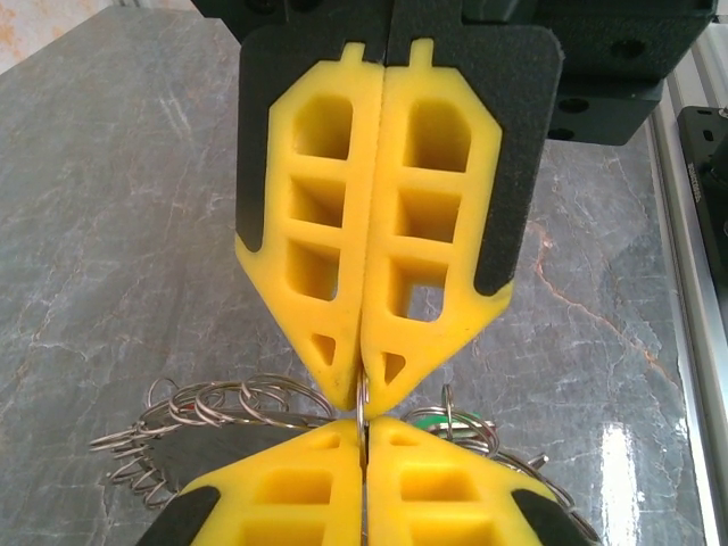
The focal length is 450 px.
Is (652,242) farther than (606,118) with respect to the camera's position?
Yes

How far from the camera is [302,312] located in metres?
0.08

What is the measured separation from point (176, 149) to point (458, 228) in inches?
15.71

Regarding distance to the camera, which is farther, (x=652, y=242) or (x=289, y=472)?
(x=652, y=242)

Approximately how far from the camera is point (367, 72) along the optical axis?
0.230 feet

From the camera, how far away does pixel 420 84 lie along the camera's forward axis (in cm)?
6.8

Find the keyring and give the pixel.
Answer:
(361,403)

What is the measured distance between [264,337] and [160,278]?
0.311 ft

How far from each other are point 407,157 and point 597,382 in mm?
227

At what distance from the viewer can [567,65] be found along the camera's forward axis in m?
0.09

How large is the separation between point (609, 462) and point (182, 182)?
360 mm

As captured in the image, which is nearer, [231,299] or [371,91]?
[371,91]

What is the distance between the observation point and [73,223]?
0.35m

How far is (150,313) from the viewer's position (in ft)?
0.97

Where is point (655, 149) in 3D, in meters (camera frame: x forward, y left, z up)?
(0.369, -0.247, 0.104)

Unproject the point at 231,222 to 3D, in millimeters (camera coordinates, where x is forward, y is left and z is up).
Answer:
(344, 98, 40)

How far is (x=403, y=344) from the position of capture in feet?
0.26

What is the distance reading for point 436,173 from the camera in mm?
70
